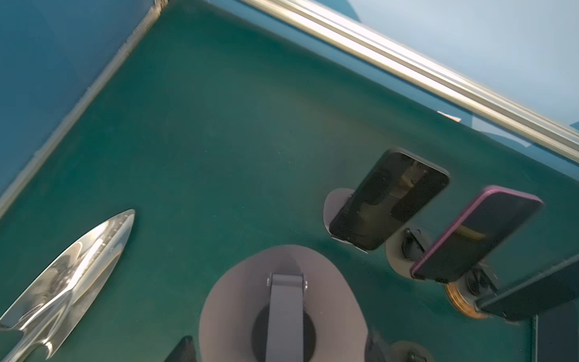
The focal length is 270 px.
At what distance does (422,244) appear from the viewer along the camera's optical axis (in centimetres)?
39.9

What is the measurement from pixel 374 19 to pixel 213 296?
18.72 inches

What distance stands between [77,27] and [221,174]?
0.28 metres

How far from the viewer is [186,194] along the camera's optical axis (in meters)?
0.36

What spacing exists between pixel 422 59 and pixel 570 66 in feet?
0.67

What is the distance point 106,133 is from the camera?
368 millimetres

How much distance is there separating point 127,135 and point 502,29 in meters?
0.56

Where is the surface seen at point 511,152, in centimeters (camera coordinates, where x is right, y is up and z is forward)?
(43.8, 5.0, 55.3)

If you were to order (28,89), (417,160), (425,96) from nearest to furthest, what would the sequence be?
(417,160) → (28,89) → (425,96)

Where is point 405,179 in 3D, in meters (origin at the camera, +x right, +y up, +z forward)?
(0.117, 0.000, 0.276)

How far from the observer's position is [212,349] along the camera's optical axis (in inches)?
4.72

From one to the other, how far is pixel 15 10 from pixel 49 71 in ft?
0.22

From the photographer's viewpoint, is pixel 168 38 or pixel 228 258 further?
pixel 168 38

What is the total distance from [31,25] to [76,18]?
68 millimetres

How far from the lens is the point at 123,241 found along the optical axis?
317 millimetres

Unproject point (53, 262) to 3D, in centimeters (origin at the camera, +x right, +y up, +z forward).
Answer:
(-25.7, -8.3, 27.5)

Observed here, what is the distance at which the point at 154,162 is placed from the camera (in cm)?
36.8

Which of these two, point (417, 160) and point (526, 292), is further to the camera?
point (526, 292)

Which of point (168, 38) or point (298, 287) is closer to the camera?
point (298, 287)

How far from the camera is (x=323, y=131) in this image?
0.46 m

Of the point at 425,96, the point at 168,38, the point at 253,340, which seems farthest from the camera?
the point at 425,96

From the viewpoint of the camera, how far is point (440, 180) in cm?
26.9

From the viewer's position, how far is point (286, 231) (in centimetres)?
37.9
